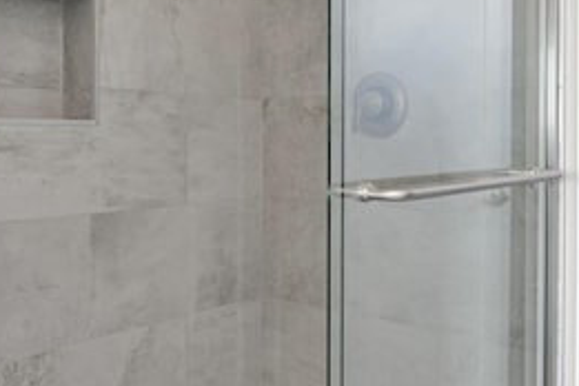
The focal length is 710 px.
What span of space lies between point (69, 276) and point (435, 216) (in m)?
1.02

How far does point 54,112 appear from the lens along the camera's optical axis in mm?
1909

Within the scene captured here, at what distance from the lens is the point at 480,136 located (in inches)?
55.8

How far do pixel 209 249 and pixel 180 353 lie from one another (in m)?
0.32

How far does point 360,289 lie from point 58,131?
1033mm

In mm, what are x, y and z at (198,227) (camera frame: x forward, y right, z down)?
(2197, -275, 102)

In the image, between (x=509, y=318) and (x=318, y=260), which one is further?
(x=318, y=260)

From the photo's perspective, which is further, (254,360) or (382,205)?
(254,360)

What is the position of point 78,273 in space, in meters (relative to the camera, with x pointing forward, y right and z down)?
(1.88, -0.54, 0.21)

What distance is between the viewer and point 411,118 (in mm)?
1199

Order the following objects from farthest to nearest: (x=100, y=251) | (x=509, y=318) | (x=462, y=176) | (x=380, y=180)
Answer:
1. (x=100, y=251)
2. (x=509, y=318)
3. (x=462, y=176)
4. (x=380, y=180)

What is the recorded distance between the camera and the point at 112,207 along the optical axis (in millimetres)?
1949

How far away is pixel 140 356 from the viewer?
2048mm

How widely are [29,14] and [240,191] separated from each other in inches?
33.5

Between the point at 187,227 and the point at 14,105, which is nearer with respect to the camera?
the point at 14,105

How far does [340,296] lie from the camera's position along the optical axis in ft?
3.48

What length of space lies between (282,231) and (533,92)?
1.02m

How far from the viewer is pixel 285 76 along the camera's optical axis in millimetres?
2304

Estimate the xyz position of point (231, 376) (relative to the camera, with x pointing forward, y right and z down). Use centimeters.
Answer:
(234, -18, 59)

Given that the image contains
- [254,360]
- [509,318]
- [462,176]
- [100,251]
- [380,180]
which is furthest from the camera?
[254,360]

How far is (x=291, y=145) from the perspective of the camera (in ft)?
7.55

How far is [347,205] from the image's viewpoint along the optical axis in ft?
3.44

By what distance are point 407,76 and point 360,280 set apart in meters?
0.35
